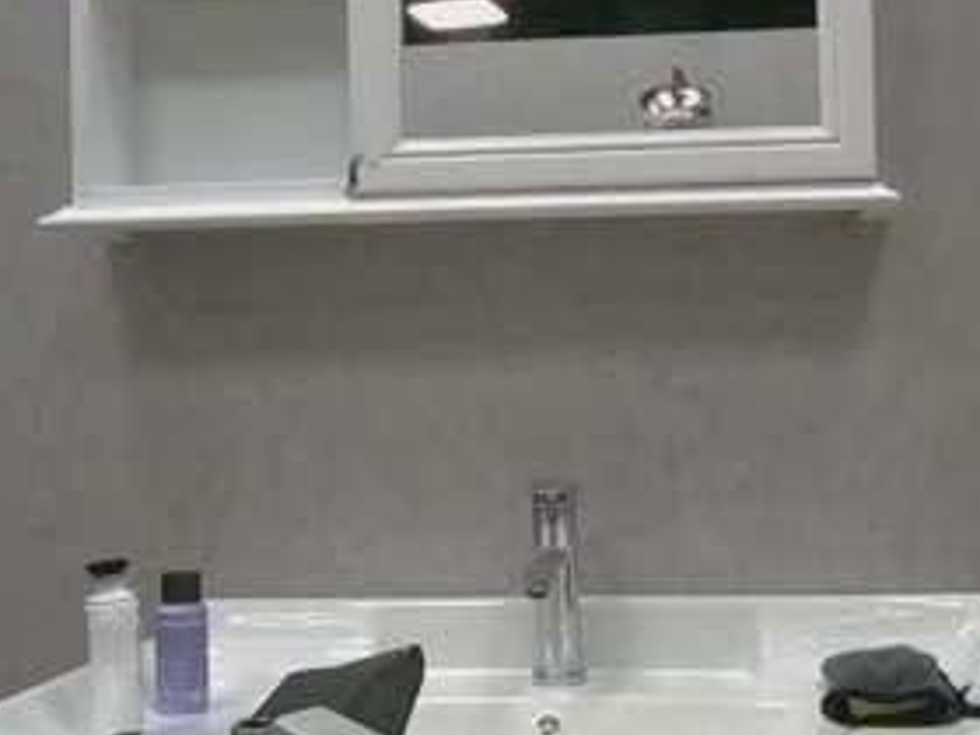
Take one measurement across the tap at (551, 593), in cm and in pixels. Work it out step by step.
Actual size ≈ 18.7 cm
Opposite edges: (547, 484), (555, 683)
Size in the image = √((555 − 547)² + (683 − 484)²) = 199 px
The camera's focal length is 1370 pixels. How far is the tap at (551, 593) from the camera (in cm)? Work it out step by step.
Distance = focal length × actual size / size in the image = 1370 × 18.7 / 199 = 128.7 cm
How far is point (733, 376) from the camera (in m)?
1.330
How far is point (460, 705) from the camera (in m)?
1.231
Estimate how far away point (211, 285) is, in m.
1.369
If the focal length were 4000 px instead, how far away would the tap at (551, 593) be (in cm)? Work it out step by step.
Distance = focal length × actual size / size in the image = 4000 × 18.7 / 199 = 375.9 cm
